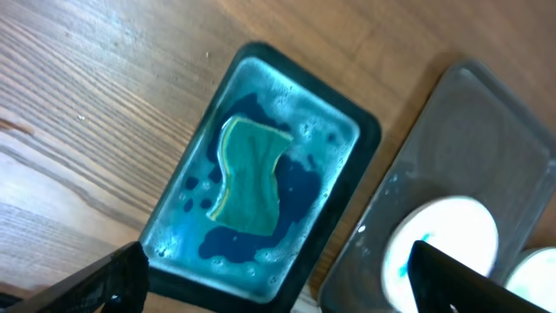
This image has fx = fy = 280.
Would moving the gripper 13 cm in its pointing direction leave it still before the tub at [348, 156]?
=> yes
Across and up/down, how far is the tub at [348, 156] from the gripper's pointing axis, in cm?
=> 8.8 cm to the right / 8.3 cm down
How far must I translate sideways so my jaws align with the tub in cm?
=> 8.8 cm to the right
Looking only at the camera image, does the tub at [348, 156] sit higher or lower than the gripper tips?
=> higher
